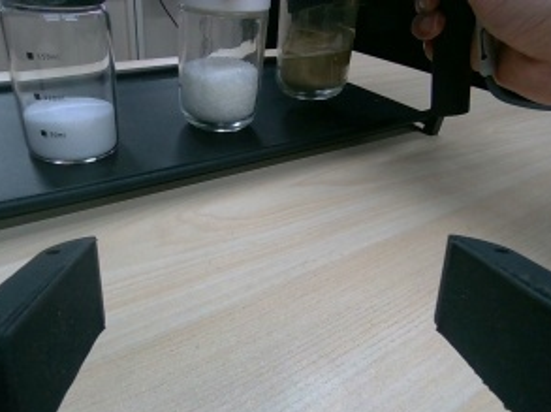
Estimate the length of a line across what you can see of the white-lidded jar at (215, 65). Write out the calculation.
Real size ≈ 5.6 cm
Endpoints: (179, 65), (262, 65)
Size in pixels = 262 − 179 = 83 px
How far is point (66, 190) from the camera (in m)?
0.212
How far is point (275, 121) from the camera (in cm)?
32.6
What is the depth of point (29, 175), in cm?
23.3
